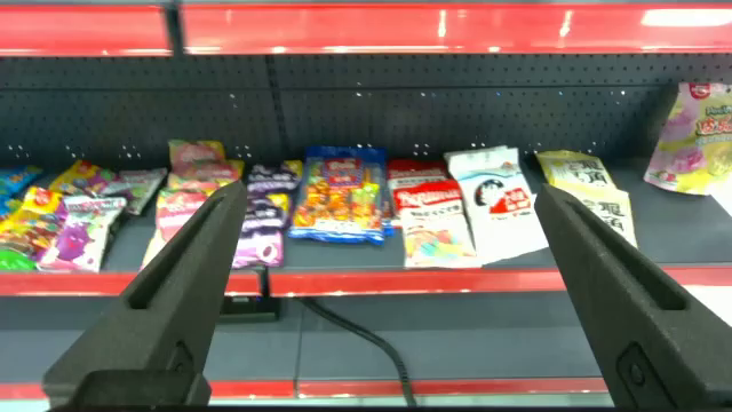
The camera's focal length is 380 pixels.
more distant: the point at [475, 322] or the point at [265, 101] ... point at [475, 322]
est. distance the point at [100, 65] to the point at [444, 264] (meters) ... 0.696
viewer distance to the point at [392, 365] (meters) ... 0.900
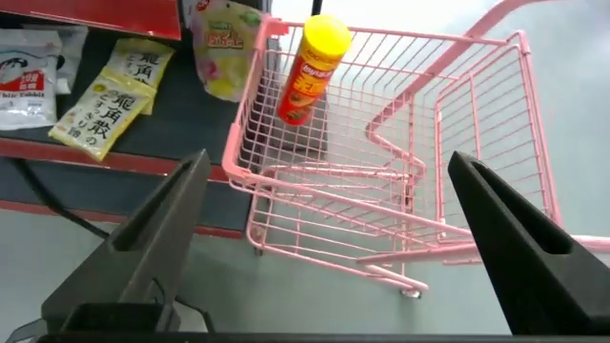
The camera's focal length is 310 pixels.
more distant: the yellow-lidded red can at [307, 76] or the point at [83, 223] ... point at [83, 223]
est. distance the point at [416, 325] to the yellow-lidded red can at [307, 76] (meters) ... 1.007
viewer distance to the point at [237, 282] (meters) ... 1.071
